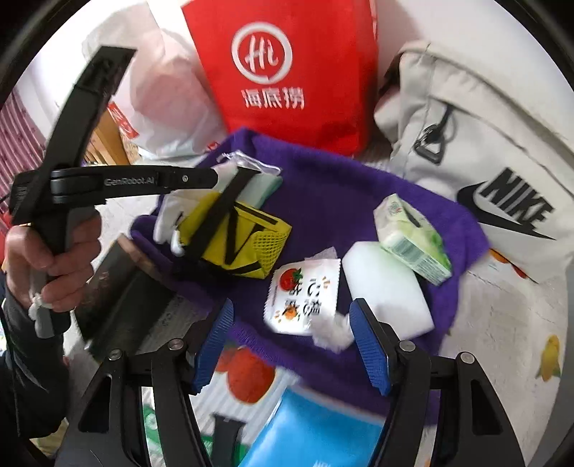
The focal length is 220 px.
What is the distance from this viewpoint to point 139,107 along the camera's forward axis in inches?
9.06

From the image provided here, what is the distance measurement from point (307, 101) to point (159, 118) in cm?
23.7

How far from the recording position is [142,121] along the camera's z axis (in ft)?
0.838

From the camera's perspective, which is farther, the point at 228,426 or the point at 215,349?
the point at 228,426

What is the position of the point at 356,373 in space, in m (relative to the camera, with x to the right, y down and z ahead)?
(0.050, 0.100, 0.145)

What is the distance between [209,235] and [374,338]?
0.569 ft

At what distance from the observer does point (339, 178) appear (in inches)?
9.64

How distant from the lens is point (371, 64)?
0.189 metres

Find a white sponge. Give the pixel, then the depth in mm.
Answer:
[387, 295], 147 mm

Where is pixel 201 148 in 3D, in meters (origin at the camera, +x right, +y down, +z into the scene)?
(-0.160, -0.169, 0.340)

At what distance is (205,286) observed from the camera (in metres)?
0.183

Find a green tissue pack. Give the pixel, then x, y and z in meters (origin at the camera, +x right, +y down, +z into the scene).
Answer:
(412, 241), at (0.084, -0.002, 0.138)

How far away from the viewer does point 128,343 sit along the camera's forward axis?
164 millimetres

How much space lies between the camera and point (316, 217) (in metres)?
0.235

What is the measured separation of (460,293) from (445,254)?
5.3 centimetres

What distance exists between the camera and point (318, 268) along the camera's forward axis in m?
0.183

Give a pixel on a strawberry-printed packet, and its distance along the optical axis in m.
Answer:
(305, 298), 0.172 m

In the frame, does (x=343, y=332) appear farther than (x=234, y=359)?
No

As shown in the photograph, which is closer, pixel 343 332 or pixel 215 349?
pixel 215 349

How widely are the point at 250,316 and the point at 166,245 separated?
0.454 feet
